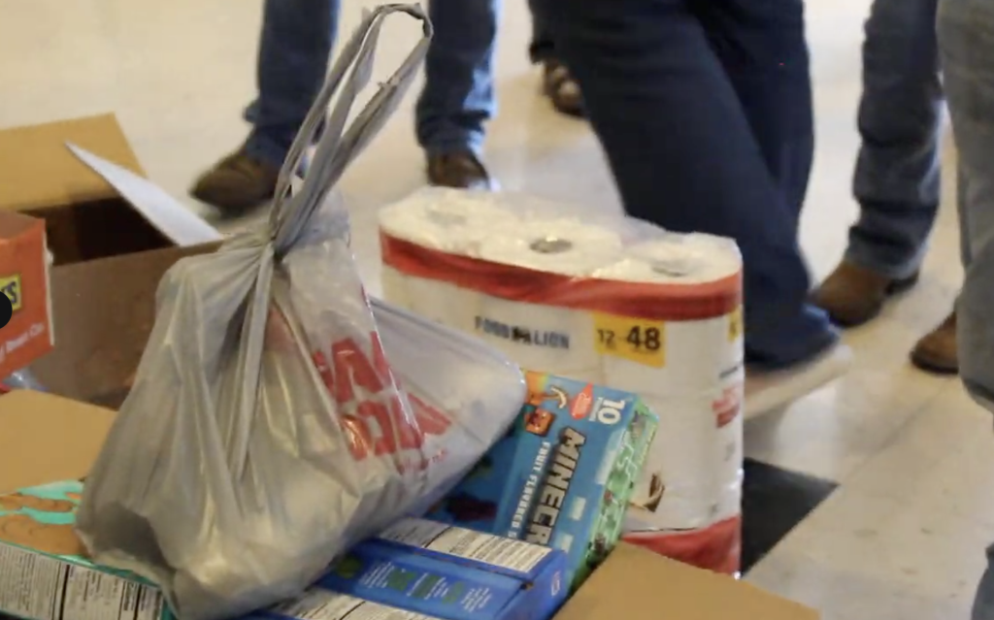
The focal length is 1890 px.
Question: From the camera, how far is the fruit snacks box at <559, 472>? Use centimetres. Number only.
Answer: 130.8

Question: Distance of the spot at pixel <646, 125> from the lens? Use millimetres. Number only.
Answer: 1615

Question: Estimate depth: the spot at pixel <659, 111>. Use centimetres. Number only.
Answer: 160.4

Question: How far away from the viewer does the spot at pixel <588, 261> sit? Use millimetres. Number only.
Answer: 1547

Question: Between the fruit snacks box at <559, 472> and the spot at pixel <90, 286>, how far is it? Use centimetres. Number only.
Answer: 53.7

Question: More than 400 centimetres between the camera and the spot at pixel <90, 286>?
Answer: Nope

